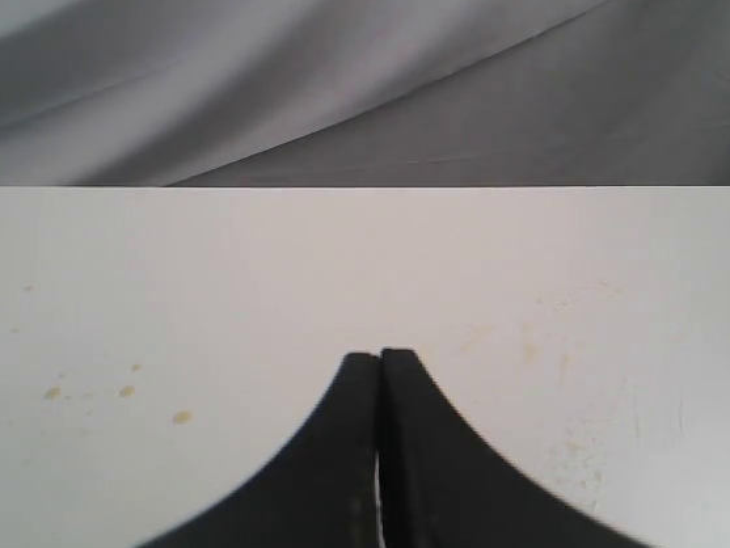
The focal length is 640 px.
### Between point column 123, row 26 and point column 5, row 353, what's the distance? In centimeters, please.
Somewhere around 76.2cm.

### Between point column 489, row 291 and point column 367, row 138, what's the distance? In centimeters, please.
Somewhere around 70.5cm.

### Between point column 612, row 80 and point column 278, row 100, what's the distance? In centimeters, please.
Somewhere around 58.2cm.

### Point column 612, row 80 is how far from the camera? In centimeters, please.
About 111.2cm from the camera.

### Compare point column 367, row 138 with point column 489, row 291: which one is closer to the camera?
That's point column 489, row 291.

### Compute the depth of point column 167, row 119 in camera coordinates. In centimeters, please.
That's 113.0cm.

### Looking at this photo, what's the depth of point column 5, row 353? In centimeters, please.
I'd say 45.2cm.

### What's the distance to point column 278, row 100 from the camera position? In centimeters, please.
Around 111.4cm.

